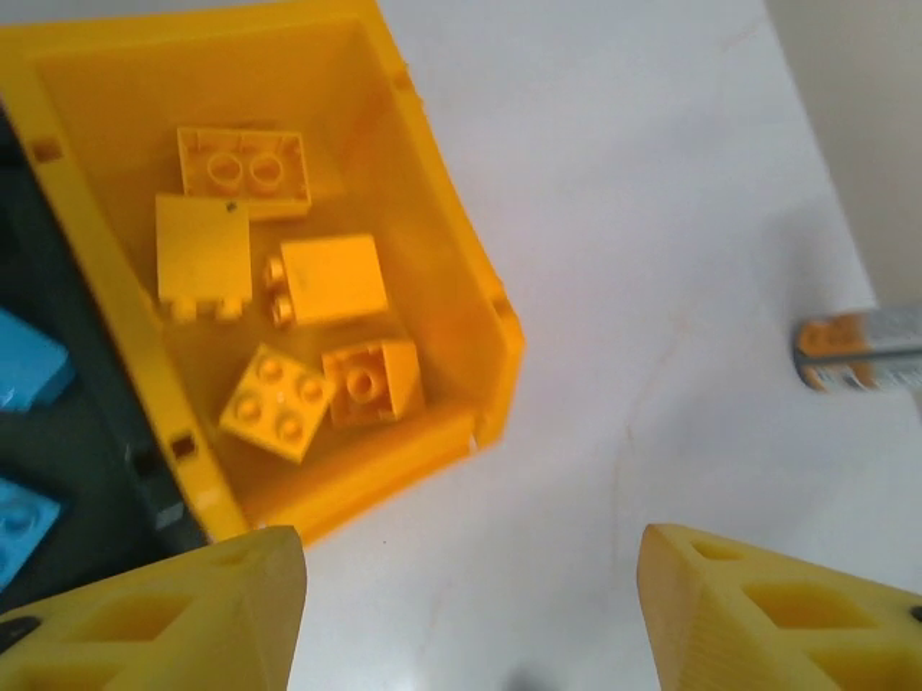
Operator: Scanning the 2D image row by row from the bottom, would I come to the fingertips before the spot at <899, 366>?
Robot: Yes
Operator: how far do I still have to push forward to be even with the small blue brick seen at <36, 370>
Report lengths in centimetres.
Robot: 9 centimeters
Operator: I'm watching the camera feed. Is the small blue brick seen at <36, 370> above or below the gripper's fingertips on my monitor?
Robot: Above
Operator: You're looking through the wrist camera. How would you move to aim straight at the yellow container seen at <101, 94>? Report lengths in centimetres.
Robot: Left: 12 centimeters, up: 7 centimeters
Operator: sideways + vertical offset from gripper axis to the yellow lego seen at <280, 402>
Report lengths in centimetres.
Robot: Left: 7 centimeters, down: 4 centimeters
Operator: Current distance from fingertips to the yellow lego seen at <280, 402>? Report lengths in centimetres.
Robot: 13 centimeters
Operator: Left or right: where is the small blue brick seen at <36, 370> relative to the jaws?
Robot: Left
